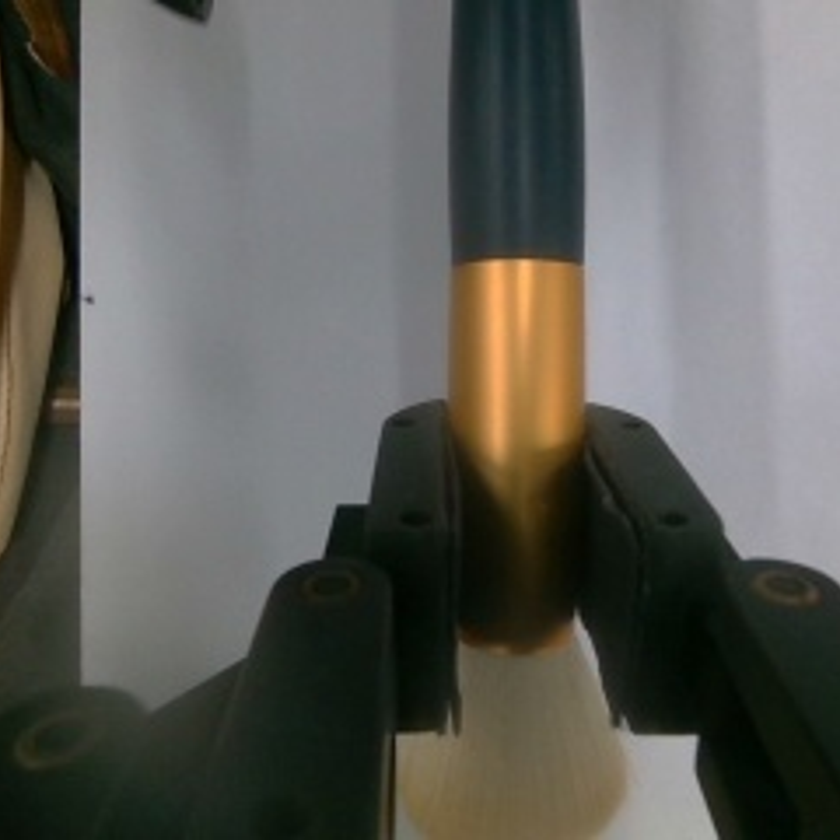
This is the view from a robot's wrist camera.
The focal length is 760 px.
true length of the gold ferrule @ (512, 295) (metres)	0.040
